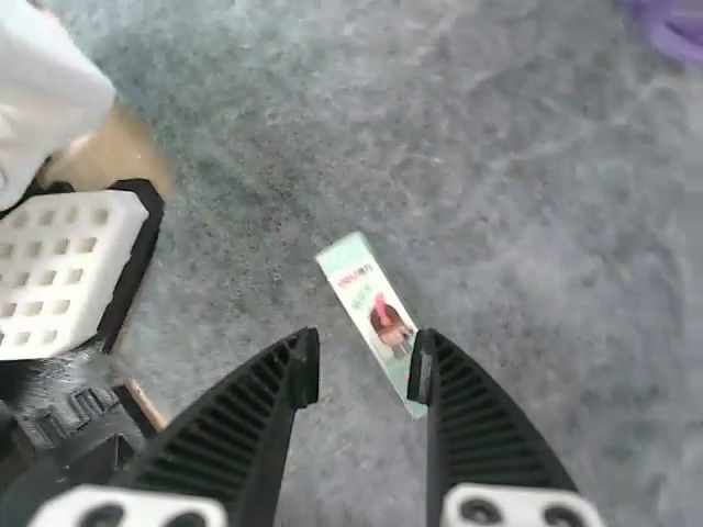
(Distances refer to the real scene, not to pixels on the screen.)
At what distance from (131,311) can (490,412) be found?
126mm

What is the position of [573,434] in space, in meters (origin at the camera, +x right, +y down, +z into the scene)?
(0.071, 0.057, 0.167)

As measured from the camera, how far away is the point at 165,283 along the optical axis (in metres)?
0.168

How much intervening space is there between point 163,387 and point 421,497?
9.7cm

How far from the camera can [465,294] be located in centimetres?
16.4

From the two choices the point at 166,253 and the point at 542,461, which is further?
the point at 166,253

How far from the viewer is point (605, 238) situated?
160 millimetres

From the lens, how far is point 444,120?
158 mm

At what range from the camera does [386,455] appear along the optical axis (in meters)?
0.170

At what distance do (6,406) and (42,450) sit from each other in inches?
0.77

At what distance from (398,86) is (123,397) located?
138 mm

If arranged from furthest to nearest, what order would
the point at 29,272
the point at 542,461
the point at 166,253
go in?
1. the point at 166,253
2. the point at 29,272
3. the point at 542,461

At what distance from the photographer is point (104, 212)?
0.149 metres

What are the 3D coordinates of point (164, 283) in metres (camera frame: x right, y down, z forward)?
(-0.067, 0.007, 0.168)

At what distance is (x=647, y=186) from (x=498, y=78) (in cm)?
5.9

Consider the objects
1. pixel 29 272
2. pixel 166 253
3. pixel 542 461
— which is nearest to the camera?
pixel 542 461

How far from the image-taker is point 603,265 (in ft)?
0.529

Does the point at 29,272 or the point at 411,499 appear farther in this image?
the point at 411,499

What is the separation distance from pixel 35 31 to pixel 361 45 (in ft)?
0.288

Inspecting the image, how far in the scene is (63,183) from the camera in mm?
163

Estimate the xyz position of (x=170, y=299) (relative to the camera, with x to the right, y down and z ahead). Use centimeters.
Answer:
(-6.5, 1.2, 16.8)

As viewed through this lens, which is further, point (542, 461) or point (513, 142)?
point (513, 142)

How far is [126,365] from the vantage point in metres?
0.171
